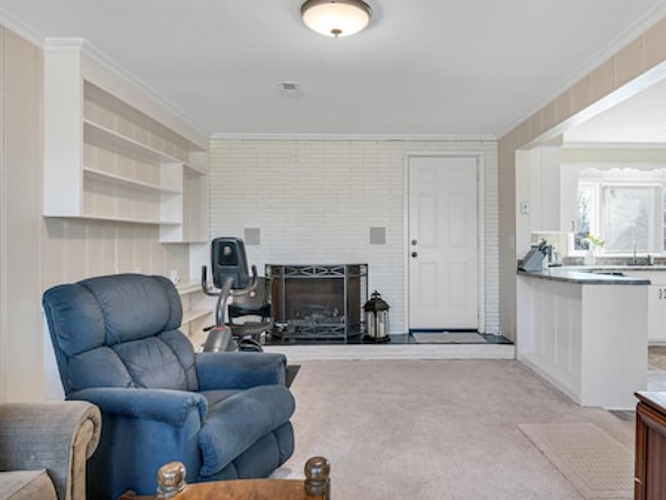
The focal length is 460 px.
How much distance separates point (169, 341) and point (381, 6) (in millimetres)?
2135

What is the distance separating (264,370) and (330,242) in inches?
112

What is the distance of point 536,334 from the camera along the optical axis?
14.1 feet

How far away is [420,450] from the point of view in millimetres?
2644

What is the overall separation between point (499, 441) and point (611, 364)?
1.21m

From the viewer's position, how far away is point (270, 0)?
2.30m

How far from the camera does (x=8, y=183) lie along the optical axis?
266 centimetres

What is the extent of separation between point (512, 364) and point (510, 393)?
91 cm

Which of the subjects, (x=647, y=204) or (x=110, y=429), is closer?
(x=110, y=429)

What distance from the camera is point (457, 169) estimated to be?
5.26 meters

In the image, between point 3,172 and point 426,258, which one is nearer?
point 3,172

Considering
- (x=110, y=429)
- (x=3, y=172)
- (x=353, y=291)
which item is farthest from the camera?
(x=353, y=291)

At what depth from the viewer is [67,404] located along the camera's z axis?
179 centimetres

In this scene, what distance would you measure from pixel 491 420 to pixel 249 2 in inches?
115

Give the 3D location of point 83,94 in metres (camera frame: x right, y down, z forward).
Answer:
(-1.62, -1.02, 3.15)

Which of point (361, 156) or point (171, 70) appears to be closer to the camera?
point (171, 70)

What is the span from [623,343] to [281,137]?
394 cm

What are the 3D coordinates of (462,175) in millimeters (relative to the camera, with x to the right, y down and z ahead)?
(1528, -873, 5258)

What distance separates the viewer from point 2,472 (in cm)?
165

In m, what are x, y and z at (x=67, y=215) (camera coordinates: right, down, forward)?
(-1.60, -0.21, 2.94)

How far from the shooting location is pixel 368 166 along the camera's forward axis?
526 centimetres

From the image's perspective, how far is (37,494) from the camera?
5.04 feet

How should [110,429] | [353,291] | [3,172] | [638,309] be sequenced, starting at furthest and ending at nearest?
1. [353,291]
2. [638,309]
3. [3,172]
4. [110,429]
